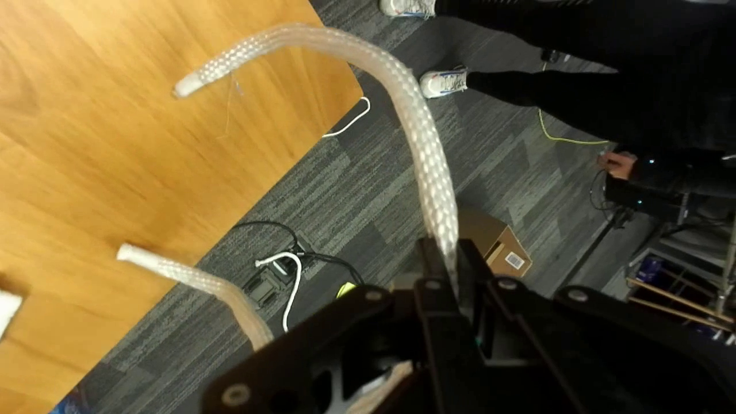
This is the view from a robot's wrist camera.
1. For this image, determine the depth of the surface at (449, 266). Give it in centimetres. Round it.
I'd say 16 cm.
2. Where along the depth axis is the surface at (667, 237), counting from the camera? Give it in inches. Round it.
It's roughly 140 in from the lens.
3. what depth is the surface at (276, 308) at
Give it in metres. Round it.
1.55 m, roughly.
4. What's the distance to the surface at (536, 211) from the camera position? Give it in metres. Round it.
The camera is 2.38 m from the surface at (536, 211).
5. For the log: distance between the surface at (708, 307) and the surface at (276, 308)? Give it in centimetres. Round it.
approx 335 cm
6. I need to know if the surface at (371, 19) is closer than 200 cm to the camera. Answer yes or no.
yes
